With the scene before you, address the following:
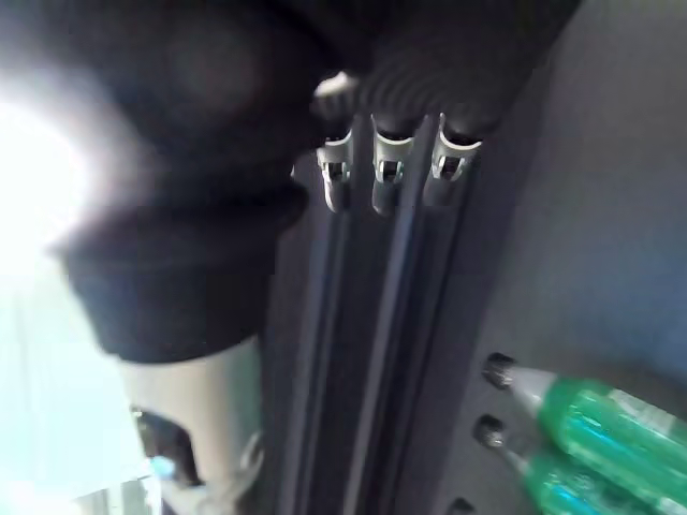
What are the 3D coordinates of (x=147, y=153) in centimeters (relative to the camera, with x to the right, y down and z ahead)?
(-2.7, -1.7, 4.7)

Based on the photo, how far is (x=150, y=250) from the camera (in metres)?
0.054

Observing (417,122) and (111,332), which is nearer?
(111,332)

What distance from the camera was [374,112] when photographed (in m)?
0.074

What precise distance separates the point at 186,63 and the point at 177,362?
0.053 meters

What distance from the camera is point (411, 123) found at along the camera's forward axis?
11.0cm

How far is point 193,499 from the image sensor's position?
7.4 cm

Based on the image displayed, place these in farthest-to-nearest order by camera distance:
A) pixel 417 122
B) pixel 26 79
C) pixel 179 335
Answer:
1. pixel 417 122
2. pixel 179 335
3. pixel 26 79

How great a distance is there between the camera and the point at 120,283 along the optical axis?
0.057m

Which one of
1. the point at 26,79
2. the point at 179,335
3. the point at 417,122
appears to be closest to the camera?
the point at 26,79

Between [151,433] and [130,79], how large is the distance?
2.73 inches

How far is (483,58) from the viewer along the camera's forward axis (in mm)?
62

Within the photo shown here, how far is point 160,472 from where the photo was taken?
0.074 meters

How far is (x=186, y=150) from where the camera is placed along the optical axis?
47mm

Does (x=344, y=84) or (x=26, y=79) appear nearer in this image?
(x=26, y=79)

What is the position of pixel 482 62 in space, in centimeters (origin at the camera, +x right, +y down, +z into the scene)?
(2.9, -4.0, 6.3)

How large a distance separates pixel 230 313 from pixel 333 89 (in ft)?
0.172

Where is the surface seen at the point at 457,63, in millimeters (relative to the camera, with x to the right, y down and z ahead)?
(24, -40, 63)

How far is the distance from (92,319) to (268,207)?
42mm

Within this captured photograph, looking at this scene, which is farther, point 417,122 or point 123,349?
point 417,122

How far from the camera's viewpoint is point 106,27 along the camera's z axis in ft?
0.121

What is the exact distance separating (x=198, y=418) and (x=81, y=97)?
6.2 cm

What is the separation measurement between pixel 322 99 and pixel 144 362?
0.222 ft
